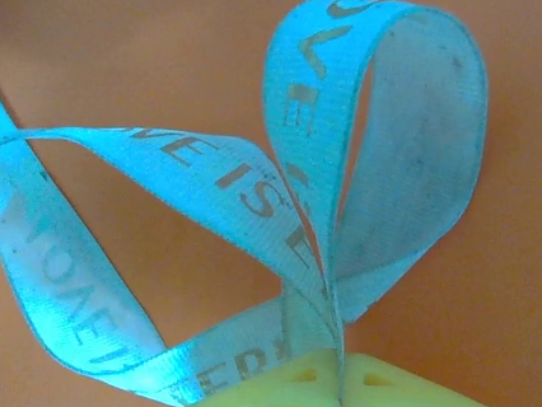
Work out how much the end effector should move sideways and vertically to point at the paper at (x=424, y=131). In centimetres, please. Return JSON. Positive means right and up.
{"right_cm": 1.6, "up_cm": 4.1}

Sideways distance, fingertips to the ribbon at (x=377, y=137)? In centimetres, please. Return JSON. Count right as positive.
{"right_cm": 0.7}

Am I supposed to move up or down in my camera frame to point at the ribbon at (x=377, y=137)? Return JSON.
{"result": "up"}

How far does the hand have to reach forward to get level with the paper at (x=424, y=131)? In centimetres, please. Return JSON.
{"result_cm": 2.2}

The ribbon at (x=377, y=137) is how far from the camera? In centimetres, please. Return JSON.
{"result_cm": 9.8}

